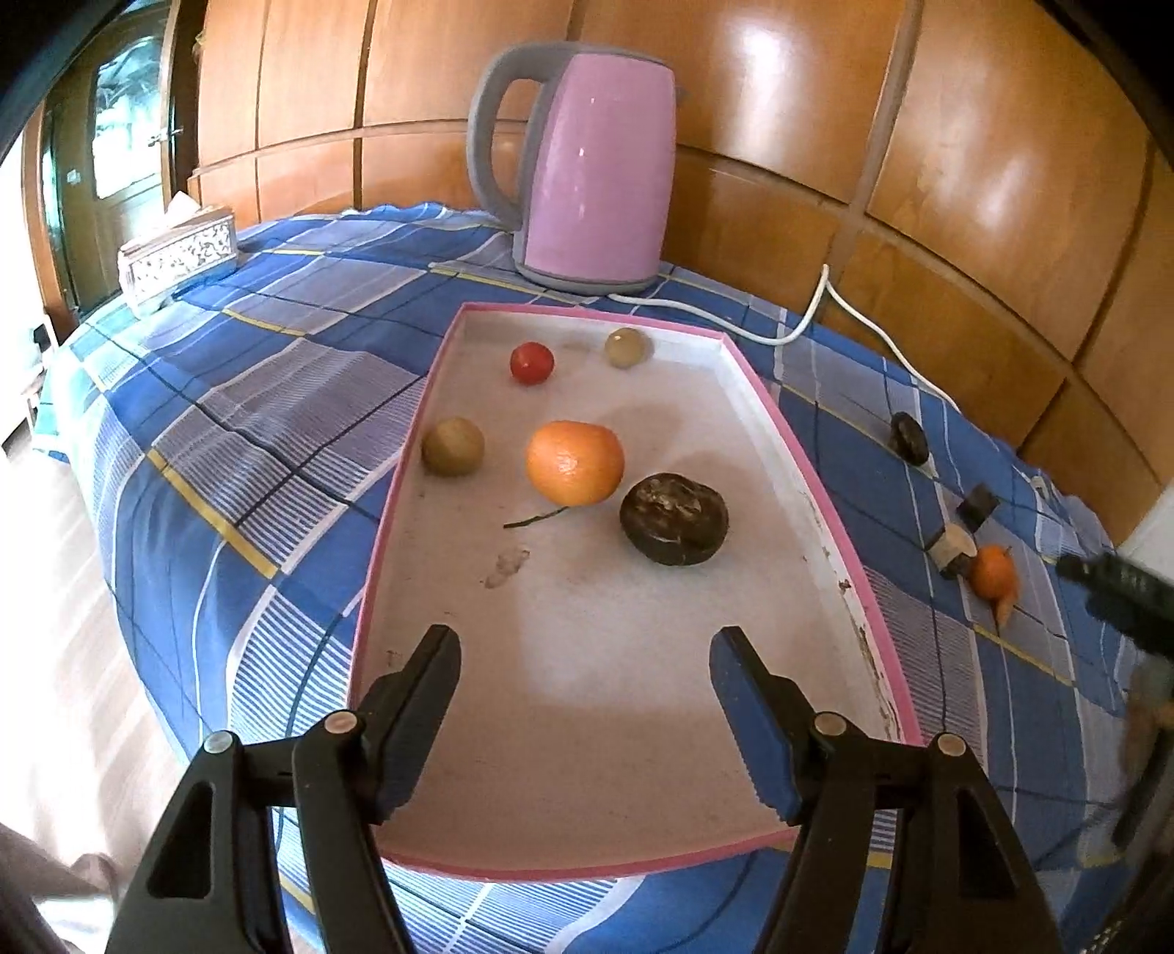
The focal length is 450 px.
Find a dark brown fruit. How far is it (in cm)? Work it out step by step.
Pixel: (673, 518)
Edge pixels: (622, 500), (723, 541)
Size in the image = √((723 − 622)² + (541 − 500)²) = 109 px
True size ≈ 4.5 cm
Depth = focal length × true size / size in the image = 450 × 4.5 / 109 = 18.6 cm
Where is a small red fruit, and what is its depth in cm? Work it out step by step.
Pixel: (533, 362)
Edge pixels: (509, 363), (554, 363)
Size in the image = 554 − 509 = 45 px
True size ≈ 2.6 cm
Depth = focal length × true size / size in the image = 450 × 2.6 / 45 = 26.0 cm
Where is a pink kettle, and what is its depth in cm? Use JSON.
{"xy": [599, 169], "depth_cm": 29.8}
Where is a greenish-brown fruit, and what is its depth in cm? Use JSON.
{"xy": [453, 446], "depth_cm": 19.4}
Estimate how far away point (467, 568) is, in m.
0.174
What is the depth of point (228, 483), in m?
0.179
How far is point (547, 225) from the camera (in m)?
0.341
